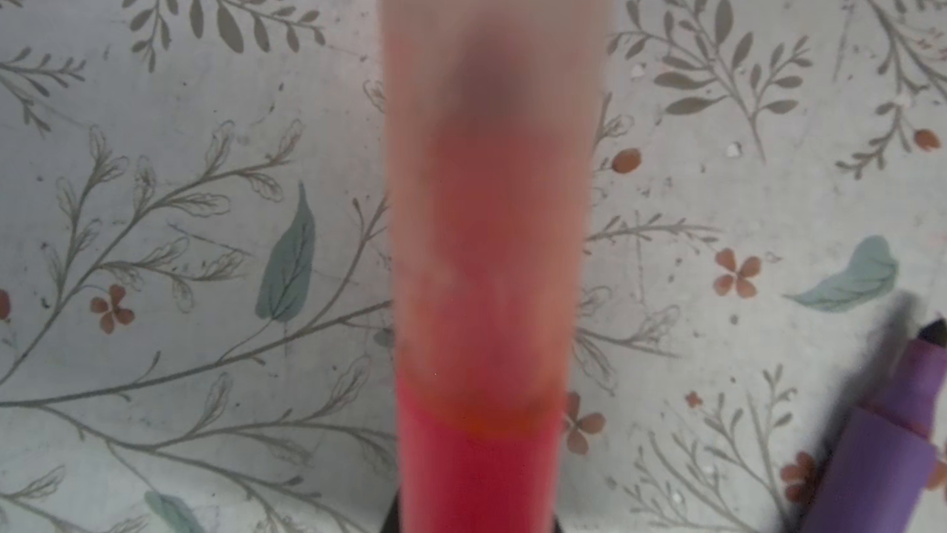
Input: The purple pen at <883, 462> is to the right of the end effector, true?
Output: yes
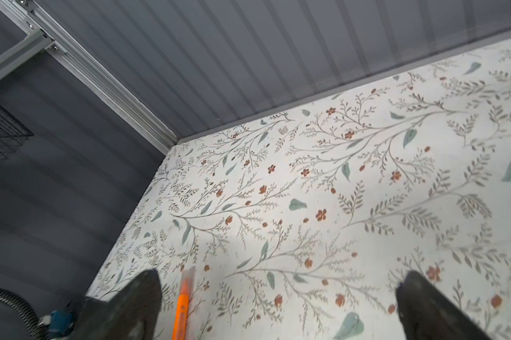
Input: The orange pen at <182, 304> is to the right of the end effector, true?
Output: no
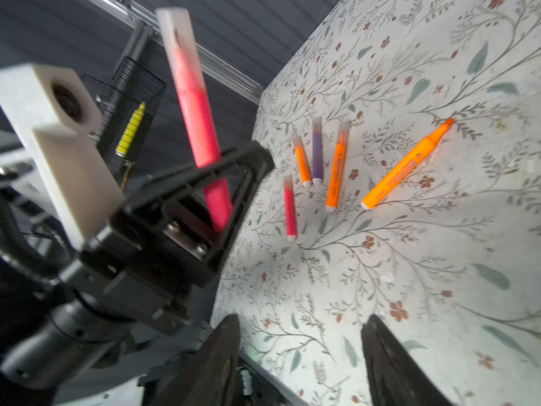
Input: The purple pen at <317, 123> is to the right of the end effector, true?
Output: yes
